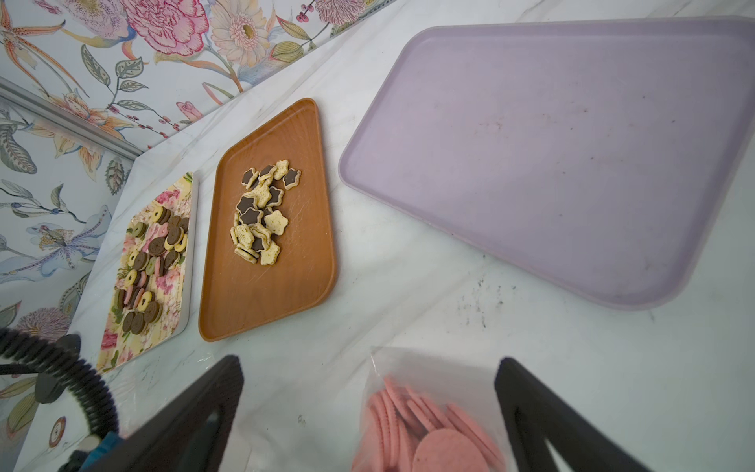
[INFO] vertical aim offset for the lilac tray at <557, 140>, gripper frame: up: 4.8 centimeters
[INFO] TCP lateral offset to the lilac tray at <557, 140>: right: 16.2 centimeters
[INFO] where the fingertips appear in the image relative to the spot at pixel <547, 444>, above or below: above
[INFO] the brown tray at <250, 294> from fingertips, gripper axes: left: 15.7 centimeters, down: 14.0 centimeters, forward: 20.8 centimeters
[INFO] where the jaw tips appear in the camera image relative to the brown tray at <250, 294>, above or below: below
